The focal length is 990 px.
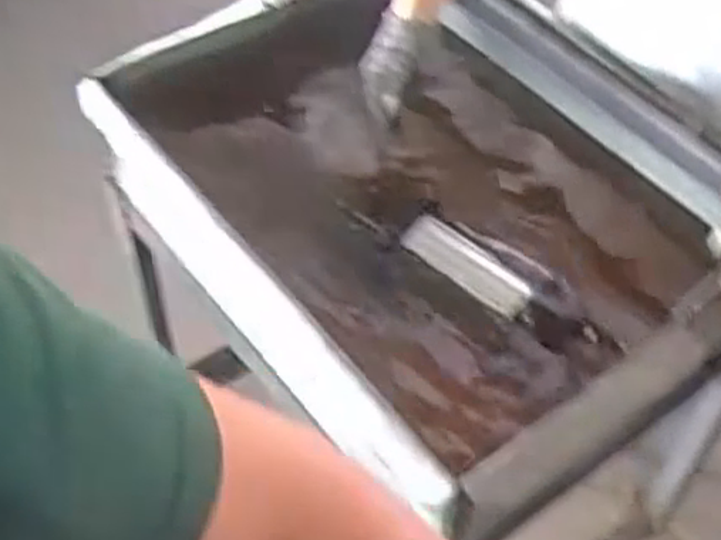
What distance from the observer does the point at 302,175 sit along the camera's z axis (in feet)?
4.203

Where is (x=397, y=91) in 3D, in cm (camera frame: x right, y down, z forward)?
(4.5, -21.6, 119.2)

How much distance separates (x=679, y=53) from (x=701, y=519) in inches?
32.74

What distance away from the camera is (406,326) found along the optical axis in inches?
43.84

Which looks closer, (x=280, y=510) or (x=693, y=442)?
(x=280, y=510)

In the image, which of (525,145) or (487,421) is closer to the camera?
(487,421)

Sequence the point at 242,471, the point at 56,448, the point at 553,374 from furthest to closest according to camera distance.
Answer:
the point at 553,374 > the point at 242,471 > the point at 56,448

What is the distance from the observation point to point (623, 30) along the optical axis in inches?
58.55

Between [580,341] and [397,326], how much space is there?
8.11 inches

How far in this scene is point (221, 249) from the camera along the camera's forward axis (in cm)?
107.4

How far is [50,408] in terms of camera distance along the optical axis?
12.27 inches

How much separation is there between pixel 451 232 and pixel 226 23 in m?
0.394

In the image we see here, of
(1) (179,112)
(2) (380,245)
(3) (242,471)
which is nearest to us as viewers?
(3) (242,471)

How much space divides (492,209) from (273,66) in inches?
14.15

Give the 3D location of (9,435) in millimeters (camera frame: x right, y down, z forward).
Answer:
(-103, 48, 296)

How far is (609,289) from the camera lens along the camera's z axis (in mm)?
1188

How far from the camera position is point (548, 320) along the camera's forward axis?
3.698ft

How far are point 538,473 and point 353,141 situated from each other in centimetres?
53.1

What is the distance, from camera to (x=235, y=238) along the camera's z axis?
3.481 feet

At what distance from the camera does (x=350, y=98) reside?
49.19 inches

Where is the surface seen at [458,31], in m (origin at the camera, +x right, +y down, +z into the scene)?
(0.126, -0.306, 1.263)

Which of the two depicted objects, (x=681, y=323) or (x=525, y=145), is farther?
(x=525, y=145)

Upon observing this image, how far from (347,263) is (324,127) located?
0.210 meters
